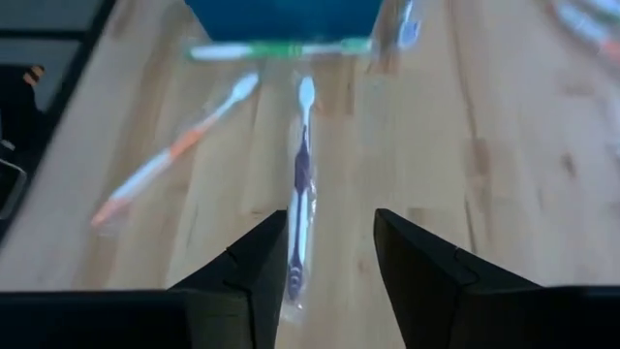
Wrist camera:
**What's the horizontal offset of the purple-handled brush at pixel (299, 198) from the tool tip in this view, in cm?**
Left by 1.7 centimetres.

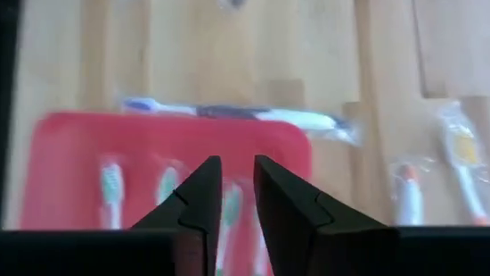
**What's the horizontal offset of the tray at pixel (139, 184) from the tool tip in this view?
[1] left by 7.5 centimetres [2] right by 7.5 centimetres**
1

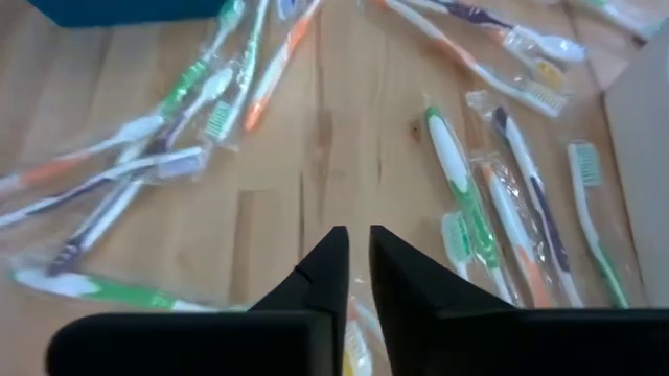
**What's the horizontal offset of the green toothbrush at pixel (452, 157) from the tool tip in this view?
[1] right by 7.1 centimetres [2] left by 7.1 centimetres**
1

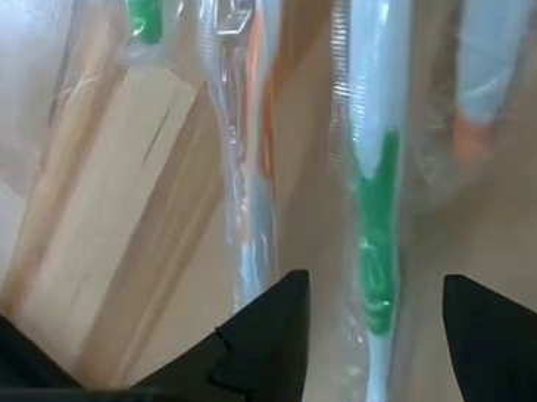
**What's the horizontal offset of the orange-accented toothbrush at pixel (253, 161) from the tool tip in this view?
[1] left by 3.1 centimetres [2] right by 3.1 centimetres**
1

